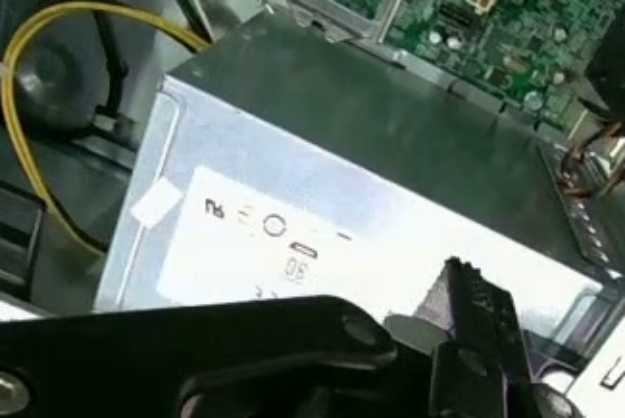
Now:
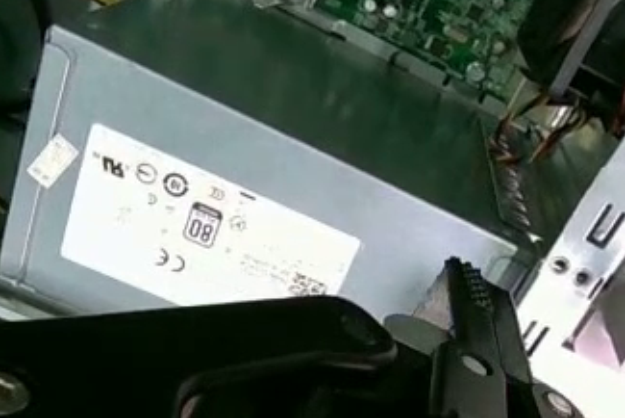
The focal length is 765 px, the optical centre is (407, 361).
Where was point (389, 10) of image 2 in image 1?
[452, 42]
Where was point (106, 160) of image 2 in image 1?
[208, 202]
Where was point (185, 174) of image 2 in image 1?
[284, 215]
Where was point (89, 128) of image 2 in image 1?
[193, 171]
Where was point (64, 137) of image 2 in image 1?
[169, 180]
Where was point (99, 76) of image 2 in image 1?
[207, 122]
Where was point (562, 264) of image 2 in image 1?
out of view
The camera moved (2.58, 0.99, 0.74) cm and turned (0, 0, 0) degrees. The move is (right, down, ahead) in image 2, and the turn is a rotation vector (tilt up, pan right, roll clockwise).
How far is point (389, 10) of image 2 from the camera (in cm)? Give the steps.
In image 1: (452, 42)
Lens distortion: small
Without the rotation = (452, 42) rotated by (0, 0, 0) degrees = (452, 42)
Parallax in x = 452 - 389 = 63 px
Pixels from centre = 452 - 407 = 45 px
Depth = (focal length * move right - pixels from centre * move ahead) / parallax = (765 * 2.58 - 45 * 0.74) / 63 = (1973.7 - 33.3) / 63 = 1940.4 / 63 = 30.8 cm
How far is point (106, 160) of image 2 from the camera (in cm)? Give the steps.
In image 1: (208, 202)
Lens distortion: small
Without the rotation = (208, 202) rotated by (0, 0, 0) degrees = (208, 202)
Parallax in x = 208 - 106 = 102 px
Pixels from centre = 208 - 407 = -199 px
Depth = (focal length * move right - pixels from centre * move ahead) / parallax = (765 * 2.58 - (-199) * 0.74) / 102 = (1973.7 - (-147.26)) / 102 = 2120.96 / 102 = 20.8 cm
